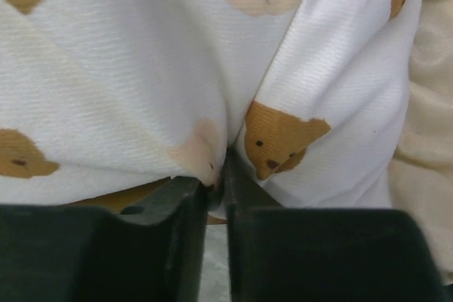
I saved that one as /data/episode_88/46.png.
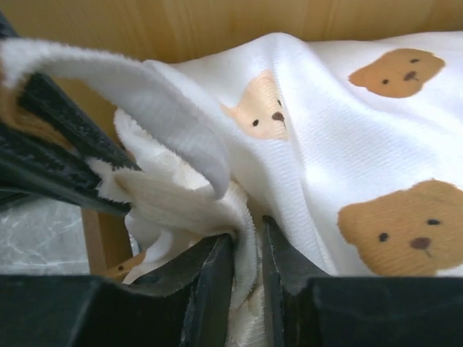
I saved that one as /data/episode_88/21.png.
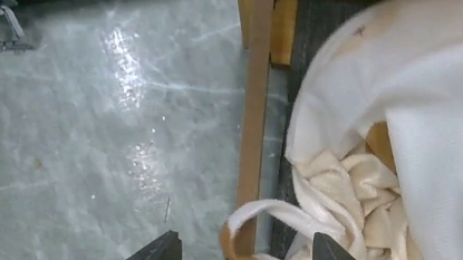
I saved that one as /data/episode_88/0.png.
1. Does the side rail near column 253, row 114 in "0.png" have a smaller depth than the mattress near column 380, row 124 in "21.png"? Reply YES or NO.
NO
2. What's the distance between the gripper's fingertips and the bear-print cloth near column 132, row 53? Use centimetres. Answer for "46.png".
around 8.0 centimetres
